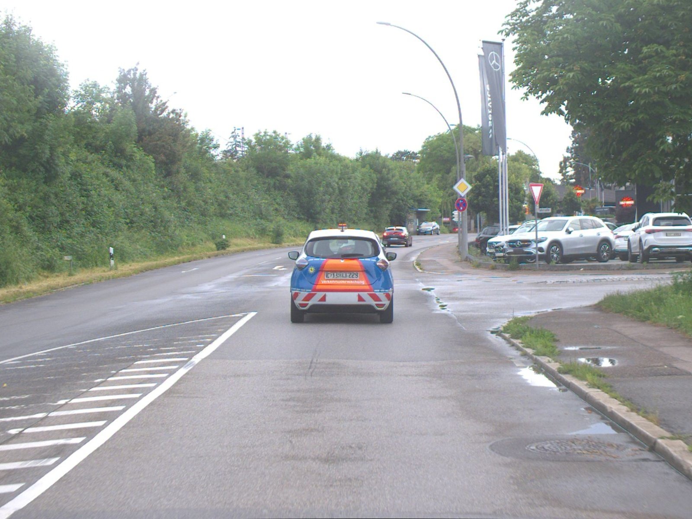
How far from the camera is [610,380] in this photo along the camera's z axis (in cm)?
1350

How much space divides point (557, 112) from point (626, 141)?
5.08ft

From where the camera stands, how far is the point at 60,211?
56.4m

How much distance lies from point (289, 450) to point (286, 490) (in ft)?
5.44

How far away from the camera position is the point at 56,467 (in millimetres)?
9541

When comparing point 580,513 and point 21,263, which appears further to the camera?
point 21,263

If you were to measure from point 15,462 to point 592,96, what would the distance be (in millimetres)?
18222

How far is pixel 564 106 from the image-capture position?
2620 cm

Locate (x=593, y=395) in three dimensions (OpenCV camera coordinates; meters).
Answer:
(2.23, 1.22, 13.32)

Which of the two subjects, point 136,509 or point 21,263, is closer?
point 136,509

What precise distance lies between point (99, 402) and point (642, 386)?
4849 millimetres

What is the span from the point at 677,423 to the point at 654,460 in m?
1.25

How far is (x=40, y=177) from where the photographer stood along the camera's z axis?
182ft

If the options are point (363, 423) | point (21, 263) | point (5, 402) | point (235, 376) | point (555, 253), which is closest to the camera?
point (363, 423)

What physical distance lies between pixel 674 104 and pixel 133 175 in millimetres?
49783

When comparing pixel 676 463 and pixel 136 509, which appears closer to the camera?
pixel 136 509

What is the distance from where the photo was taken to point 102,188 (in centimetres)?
6387

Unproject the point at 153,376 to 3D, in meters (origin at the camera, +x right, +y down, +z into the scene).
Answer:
(-1.99, 1.20, 15.38)

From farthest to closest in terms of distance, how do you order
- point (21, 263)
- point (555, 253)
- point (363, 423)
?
1. point (555, 253)
2. point (21, 263)
3. point (363, 423)

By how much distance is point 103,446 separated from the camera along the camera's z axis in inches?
412

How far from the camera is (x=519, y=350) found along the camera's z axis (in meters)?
18.6

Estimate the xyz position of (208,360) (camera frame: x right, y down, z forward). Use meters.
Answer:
(-1.58, 1.16, 17.05)

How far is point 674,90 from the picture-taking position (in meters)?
25.6
